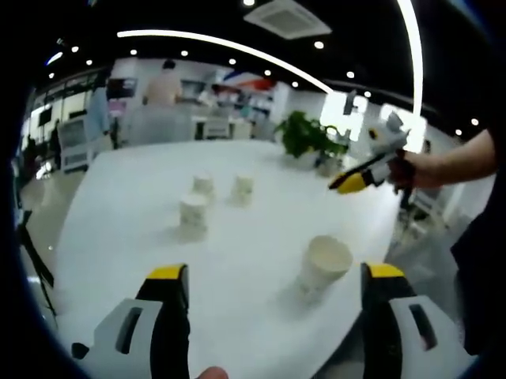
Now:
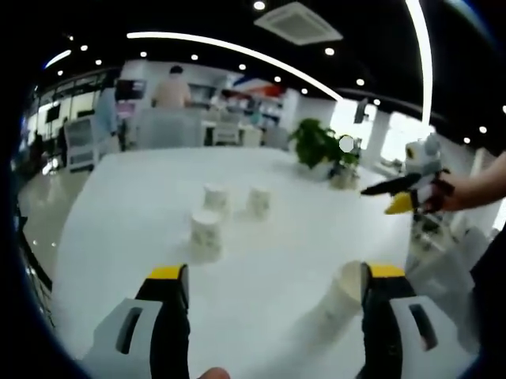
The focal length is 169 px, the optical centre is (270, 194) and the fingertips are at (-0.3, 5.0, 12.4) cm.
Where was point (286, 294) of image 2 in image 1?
[265, 269]
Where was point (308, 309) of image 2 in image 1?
[286, 282]
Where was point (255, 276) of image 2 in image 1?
[238, 253]
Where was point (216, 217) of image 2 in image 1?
[203, 200]
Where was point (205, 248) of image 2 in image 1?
[193, 228]
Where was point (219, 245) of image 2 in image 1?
[205, 225]
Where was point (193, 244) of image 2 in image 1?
[182, 226]
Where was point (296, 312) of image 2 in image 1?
[274, 285]
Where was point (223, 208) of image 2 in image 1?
[210, 193]
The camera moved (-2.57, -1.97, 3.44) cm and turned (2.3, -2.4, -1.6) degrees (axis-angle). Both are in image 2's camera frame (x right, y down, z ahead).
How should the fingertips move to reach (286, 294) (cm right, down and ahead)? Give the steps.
Same point in image 1: (265, 269)
Lens distortion: too large to triangulate
Estimated depth ≈ 24.2 cm
Right of the camera ≈ 2.6 cm
Down from the camera ≈ 16.5 cm
From the fingertips = (right, down, depth) - fingertips = (2.6, 16.5, 24.2) - (-0.3, 5.0, 12.4) = (2.9, 11.5, 11.8) cm
Would the fingertips close on that exact spot? no
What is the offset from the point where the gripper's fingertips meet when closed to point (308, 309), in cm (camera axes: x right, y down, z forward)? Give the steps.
Same point in image 1: (286, 282)
Lens distortion: too large to triangulate
Estimated depth ≈ 22.0 cm
Right of the camera ≈ 6.1 cm
Down from the camera ≈ 18.3 cm
From the fingertips = (right, down, depth) - fingertips = (6.1, 18.3, 22.0) - (-0.3, 5.0, 12.4) = (6.4, 13.3, 9.6) cm
Would the fingertips close on that exact spot? no
